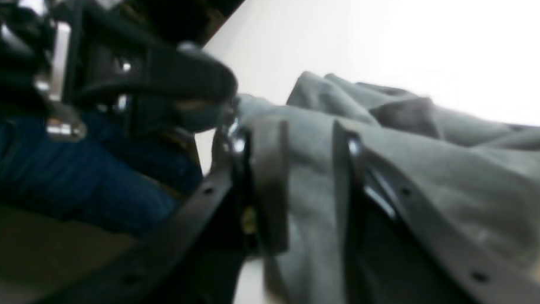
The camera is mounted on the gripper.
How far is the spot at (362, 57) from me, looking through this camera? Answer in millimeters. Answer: About 303 mm
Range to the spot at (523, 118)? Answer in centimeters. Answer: About 17.7 cm
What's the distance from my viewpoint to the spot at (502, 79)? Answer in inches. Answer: About 7.8 in
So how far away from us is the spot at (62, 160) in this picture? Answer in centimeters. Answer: About 82.6 cm
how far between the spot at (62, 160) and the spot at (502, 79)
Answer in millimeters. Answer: About 899 mm
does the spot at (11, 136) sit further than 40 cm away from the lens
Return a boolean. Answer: True
